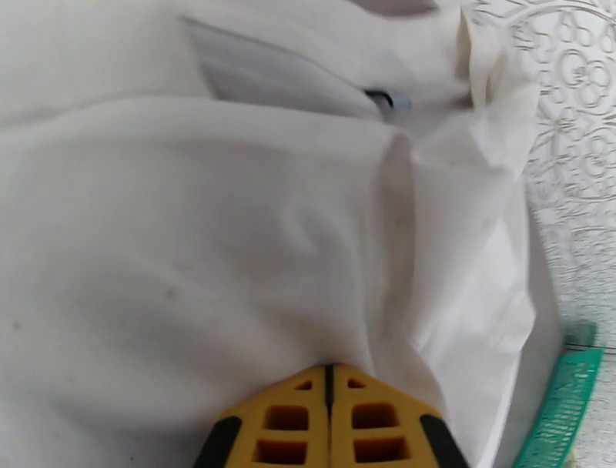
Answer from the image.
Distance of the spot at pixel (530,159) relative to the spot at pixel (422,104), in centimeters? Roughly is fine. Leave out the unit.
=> 13
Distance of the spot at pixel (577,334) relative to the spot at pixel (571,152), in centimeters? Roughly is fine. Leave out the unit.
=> 51
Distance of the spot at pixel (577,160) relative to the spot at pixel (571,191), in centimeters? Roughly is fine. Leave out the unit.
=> 4
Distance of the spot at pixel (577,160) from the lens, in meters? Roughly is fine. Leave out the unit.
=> 0.19
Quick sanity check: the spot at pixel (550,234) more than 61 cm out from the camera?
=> No
